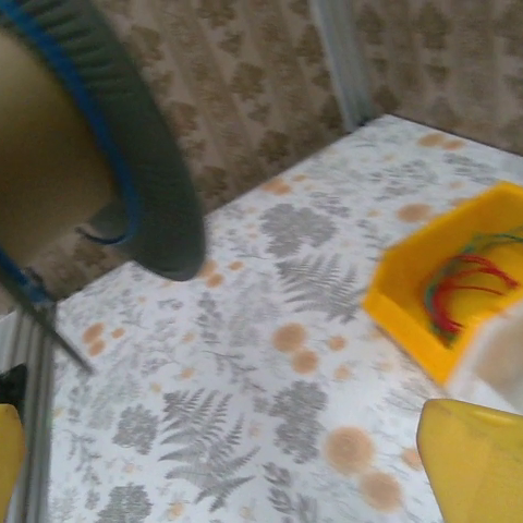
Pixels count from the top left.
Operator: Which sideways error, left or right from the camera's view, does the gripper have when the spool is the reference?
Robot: Right.
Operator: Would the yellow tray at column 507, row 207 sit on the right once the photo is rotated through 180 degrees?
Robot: No.
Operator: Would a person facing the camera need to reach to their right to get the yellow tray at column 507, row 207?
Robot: No.
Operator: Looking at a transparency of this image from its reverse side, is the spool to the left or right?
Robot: Right.
